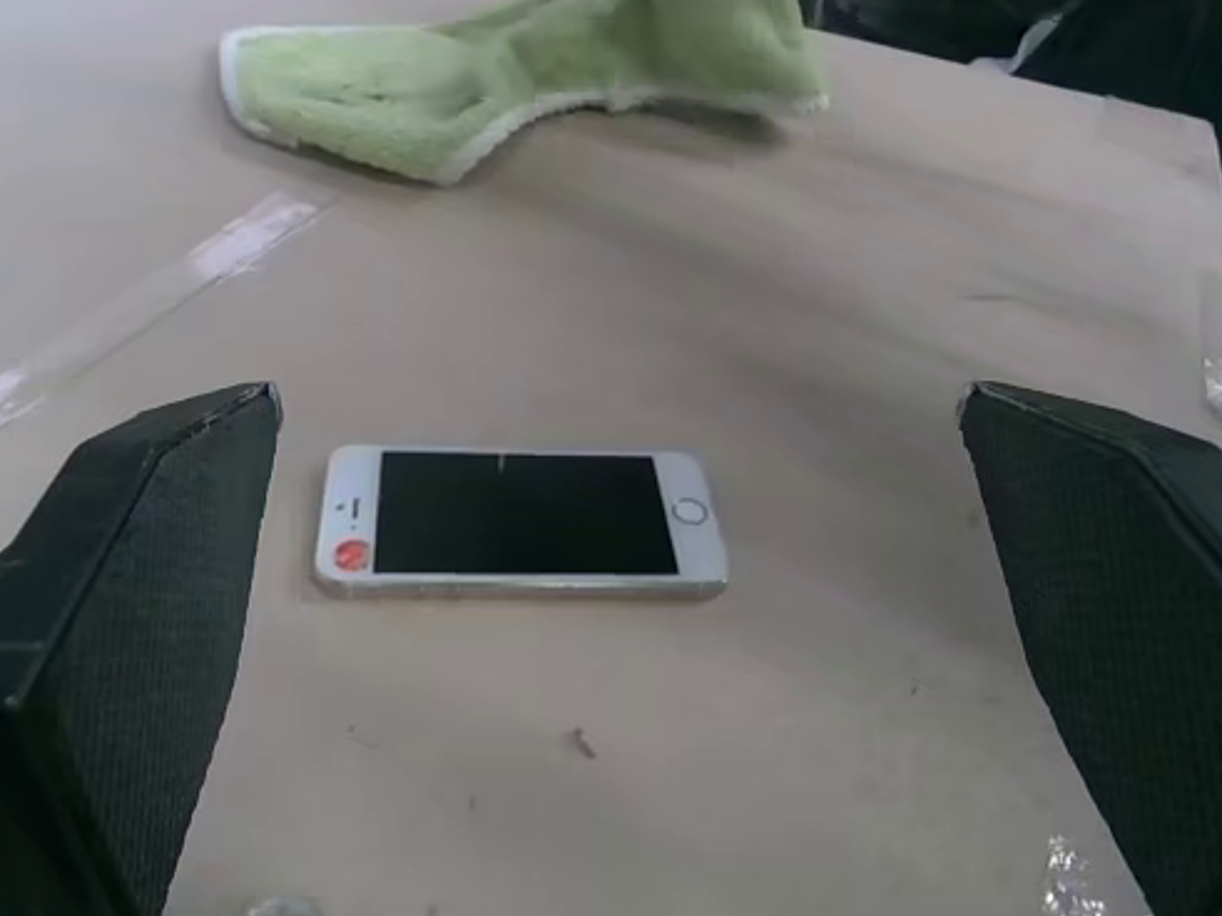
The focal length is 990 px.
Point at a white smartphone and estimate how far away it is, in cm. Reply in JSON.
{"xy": [416, 521], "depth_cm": 28.2}
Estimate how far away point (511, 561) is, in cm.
27.4
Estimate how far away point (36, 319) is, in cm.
34.5
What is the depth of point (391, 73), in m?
0.496
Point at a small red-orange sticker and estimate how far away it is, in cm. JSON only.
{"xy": [354, 551], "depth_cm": 27.2}
